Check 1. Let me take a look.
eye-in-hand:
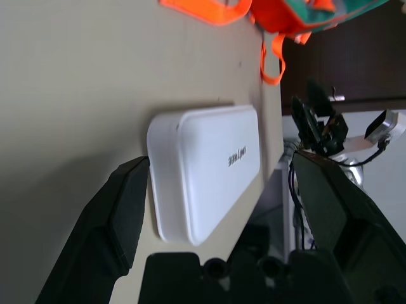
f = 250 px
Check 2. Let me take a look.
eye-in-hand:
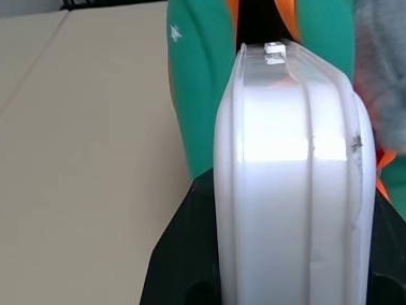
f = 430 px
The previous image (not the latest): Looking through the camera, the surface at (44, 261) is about 0.10 m away.
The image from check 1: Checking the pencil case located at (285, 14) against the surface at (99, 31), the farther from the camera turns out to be the pencil case located at (285, 14).
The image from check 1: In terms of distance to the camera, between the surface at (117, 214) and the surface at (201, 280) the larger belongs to the surface at (117, 214).
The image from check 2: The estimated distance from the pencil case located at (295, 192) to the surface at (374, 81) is 0.12 m.
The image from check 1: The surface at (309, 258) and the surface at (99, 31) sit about 0.12 m from each other.
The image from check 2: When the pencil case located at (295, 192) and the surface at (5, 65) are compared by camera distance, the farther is the surface at (5, 65).
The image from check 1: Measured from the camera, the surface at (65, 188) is 0.11 m away.
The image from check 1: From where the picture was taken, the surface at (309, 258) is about 0.07 m away.
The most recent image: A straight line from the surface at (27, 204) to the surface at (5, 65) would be 0.28 m long.
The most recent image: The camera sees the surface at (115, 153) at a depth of 0.45 m.
